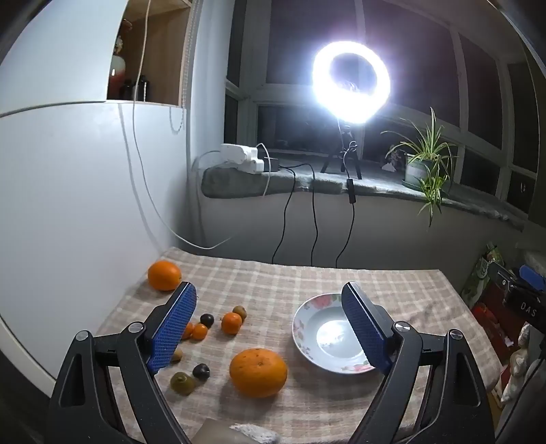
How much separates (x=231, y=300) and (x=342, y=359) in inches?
9.40

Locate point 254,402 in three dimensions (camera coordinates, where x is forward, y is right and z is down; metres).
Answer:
(0.208, -0.020, 0.235)

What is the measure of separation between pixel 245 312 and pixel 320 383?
18.3 centimetres

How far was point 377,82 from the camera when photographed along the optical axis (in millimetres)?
510

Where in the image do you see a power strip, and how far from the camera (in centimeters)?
(238, 157), 55.6 centimeters

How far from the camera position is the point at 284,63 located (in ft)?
3.40

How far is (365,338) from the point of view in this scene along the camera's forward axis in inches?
3.05

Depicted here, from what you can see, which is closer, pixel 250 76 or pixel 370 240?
pixel 370 240

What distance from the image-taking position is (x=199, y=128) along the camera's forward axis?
2.020 ft

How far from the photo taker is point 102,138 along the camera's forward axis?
26.3 cm

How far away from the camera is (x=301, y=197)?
1.929 ft

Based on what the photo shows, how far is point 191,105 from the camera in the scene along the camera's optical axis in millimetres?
532

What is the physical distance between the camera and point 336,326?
1.101 ft

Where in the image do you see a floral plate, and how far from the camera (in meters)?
[307,345], 0.285 meters

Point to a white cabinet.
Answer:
[68,205]

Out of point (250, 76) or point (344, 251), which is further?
point (250, 76)

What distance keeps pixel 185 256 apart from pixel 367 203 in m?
0.53

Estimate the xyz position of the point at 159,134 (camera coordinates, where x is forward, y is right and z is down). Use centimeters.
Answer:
(43.5, -27.3, -23.2)

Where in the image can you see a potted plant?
[423, 163]

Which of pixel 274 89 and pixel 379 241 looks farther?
pixel 274 89

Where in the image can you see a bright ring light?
[351, 80]

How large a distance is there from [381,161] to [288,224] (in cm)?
96.0

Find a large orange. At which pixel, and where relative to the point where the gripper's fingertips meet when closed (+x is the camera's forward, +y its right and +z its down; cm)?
(258, 372), offset (7.9, -1.3, 13.9)
